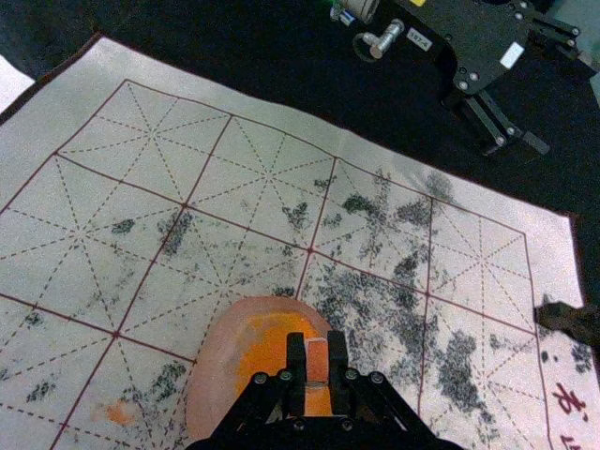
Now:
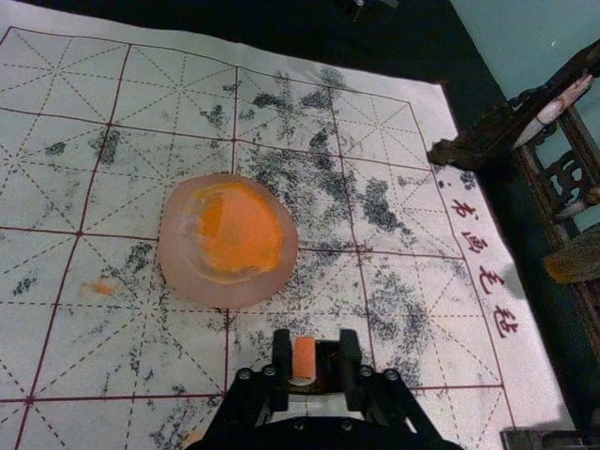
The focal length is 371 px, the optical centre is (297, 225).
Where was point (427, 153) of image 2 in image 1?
[535, 309]
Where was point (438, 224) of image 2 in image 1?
[530, 416]
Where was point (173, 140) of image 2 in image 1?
[245, 237]
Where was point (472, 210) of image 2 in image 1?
[581, 405]
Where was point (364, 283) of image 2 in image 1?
out of view
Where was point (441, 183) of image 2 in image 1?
[544, 355]
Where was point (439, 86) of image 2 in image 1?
[566, 219]
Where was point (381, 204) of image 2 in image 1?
[462, 370]
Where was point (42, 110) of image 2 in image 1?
[125, 177]
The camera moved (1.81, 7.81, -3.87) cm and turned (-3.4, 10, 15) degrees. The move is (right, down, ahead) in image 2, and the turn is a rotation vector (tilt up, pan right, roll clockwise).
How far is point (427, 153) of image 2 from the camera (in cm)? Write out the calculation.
In image 1: (535, 309)
Lens distortion: small
With the camera's turn undone = (535, 309) rotated by (3.4, -10, -15) degrees = (461, 230)
Shift in y = 230 − 153 = 77 px
Pixels from centre = 230 − 225 = 5 px
Depth = (focal length × move down − pixels from centre × move ahead) / shift = (371 × 7.81 − 5 × (-3.87)) / 77 = (2897.51 − (-19.35)) / 77 = 2916.86 / 77 = 37.9 cm
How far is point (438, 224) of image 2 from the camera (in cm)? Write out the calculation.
In image 1: (530, 416)
Lens distortion: small
With the camera's turn undone = (530, 416) rotated by (3.4, -10, -15) degrees = (477, 322)
Shift in y = 322 − 224 = 98 px
Pixels from centre = 322 − 225 = 97 px
Depth = (focal length × move down − pixels from centre × move ahead) / shift = (371 × 7.81 − 97 × (-3.87)) / 98 = (2897.51 − (-375.39)) / 98 = 3272.9 / 98 = 33.4 cm
